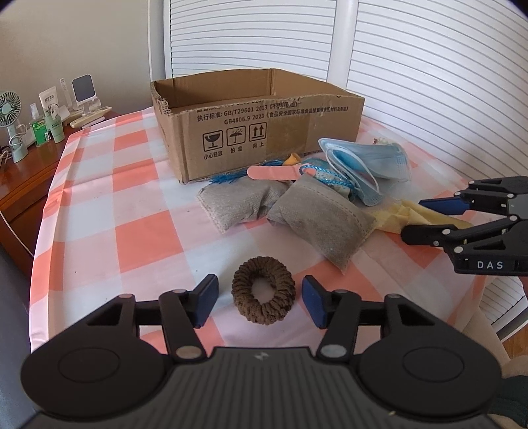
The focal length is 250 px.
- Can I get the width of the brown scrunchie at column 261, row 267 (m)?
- Something like 0.038 m.
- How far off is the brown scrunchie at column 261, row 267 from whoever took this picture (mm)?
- It's 155 mm away.
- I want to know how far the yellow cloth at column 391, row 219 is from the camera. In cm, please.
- Around 19.8 cm.
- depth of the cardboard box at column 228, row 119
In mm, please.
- 216 mm or so.
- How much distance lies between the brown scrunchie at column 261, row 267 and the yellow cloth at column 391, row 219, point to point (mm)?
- About 128 mm, straight-line.
